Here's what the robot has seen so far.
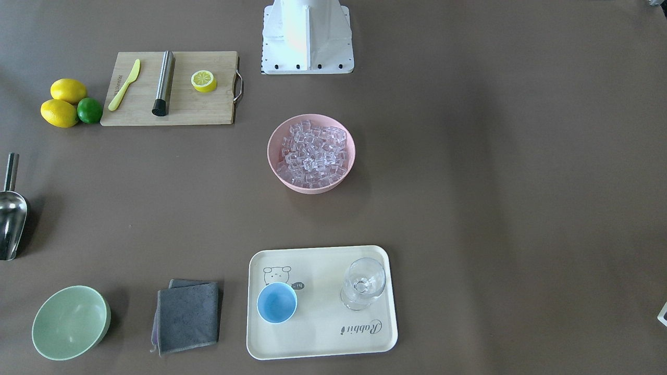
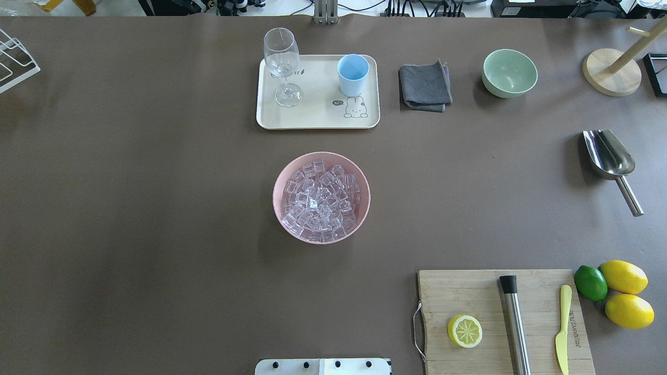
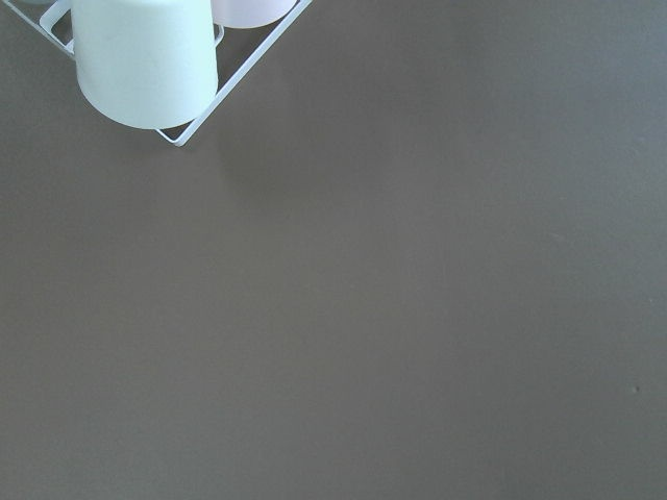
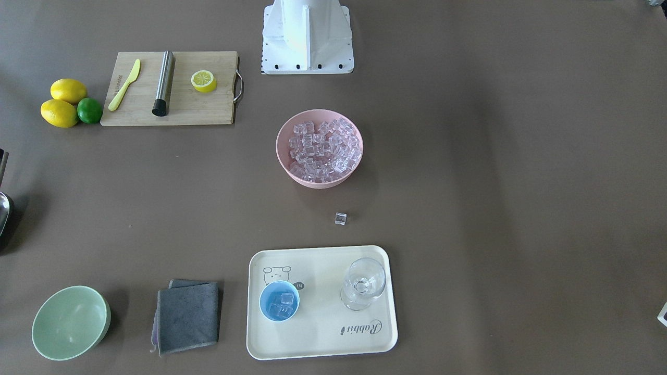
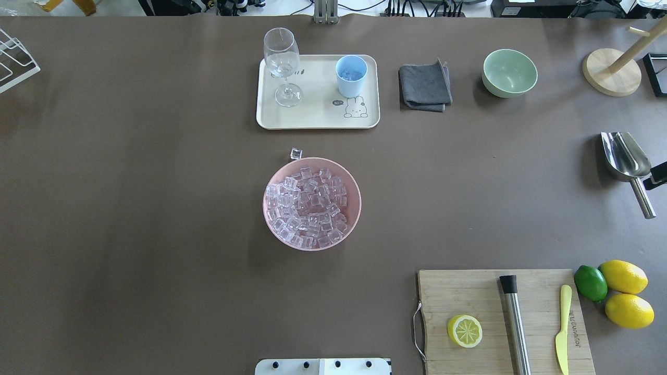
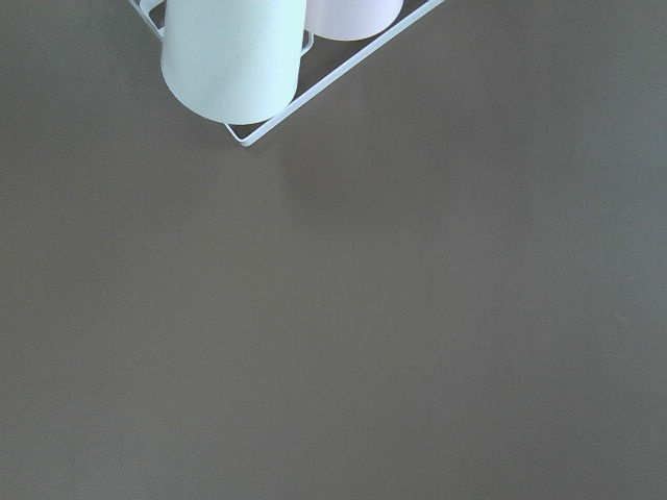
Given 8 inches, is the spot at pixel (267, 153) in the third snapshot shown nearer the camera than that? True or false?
False.
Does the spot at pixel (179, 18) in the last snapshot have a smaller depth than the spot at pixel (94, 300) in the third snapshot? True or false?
True.
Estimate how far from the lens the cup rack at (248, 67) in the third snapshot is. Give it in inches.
~12.5 inches.
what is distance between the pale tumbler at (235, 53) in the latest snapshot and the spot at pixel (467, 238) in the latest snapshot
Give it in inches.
~7.1 inches.
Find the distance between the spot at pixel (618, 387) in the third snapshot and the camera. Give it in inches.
~13.5 inches.
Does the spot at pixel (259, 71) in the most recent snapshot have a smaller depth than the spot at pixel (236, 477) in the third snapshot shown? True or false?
True.
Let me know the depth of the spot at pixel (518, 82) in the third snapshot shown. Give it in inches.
~13.3 inches.
